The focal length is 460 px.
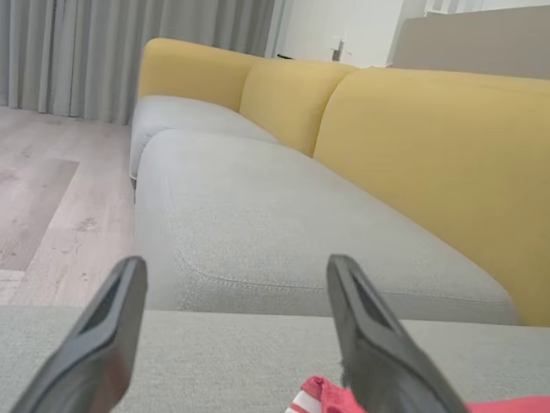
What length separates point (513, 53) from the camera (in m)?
1.317

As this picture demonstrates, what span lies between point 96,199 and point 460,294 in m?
1.407

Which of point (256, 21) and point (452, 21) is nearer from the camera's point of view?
point (452, 21)

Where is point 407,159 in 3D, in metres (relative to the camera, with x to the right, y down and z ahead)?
(0.317, -0.113, 1.144)

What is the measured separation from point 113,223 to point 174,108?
2.426 feet

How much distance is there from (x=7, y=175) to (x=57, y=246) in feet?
2.329

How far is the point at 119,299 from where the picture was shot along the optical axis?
85 mm

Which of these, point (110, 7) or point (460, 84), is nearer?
point (460, 84)

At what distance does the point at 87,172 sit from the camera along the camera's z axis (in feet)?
6.620

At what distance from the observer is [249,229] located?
678mm

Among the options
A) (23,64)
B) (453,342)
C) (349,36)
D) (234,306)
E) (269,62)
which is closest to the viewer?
(453,342)

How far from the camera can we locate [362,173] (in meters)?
1.340

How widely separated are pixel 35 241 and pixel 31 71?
2417 mm

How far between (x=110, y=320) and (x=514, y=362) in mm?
441

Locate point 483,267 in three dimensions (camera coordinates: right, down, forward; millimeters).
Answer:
(377, 112, 858)

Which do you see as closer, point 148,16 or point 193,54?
point 193,54

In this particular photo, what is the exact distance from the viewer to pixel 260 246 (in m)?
0.635

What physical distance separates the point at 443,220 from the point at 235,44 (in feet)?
9.558

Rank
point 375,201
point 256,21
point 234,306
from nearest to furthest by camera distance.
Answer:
point 234,306 < point 375,201 < point 256,21

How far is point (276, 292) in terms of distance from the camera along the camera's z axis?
57.6 cm

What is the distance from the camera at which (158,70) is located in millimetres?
2606

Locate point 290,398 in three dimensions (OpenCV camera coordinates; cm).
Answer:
(1.0, 12.6, 29.5)

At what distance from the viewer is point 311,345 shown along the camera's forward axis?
378 millimetres
